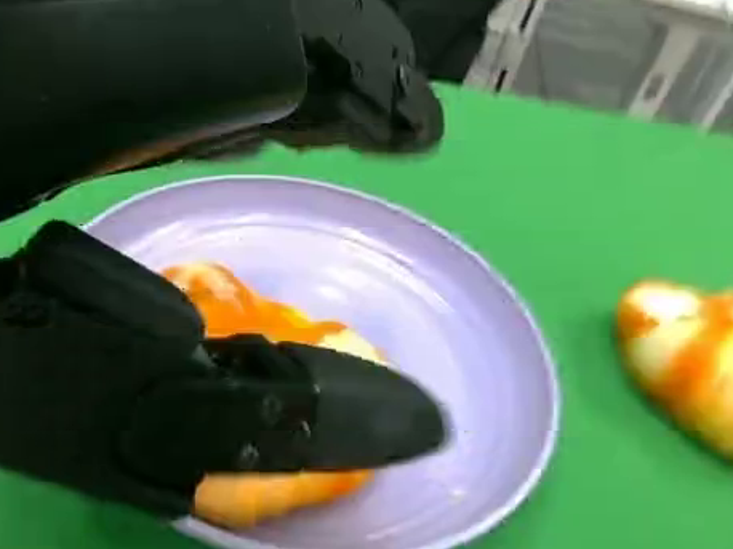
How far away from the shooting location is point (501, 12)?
985mm

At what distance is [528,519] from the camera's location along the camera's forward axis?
0.732ft

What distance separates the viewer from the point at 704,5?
1.115 meters

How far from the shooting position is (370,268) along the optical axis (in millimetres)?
305

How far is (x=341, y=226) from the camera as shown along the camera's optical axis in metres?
0.317

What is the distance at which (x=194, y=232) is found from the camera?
0.288m

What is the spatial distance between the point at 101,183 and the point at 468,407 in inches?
8.42

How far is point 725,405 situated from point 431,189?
0.667 feet

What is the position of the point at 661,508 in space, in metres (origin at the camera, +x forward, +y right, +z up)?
(0.242, 0.110, -0.088)

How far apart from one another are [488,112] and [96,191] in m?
0.344

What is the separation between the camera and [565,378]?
288mm

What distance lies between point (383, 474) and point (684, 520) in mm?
117

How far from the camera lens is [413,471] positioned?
221 millimetres

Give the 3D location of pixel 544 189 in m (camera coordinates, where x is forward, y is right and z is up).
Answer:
(0.442, 0.121, 0.058)

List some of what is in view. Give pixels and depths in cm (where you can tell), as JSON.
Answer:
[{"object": "orange-and-white bread roll", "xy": [229, 306]}, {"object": "lilac plate", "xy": [477, 373], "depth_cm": 26.4}]

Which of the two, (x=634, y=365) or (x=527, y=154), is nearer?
(x=634, y=365)

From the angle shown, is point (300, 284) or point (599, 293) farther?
point (599, 293)

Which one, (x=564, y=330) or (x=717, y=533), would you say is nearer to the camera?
(x=717, y=533)
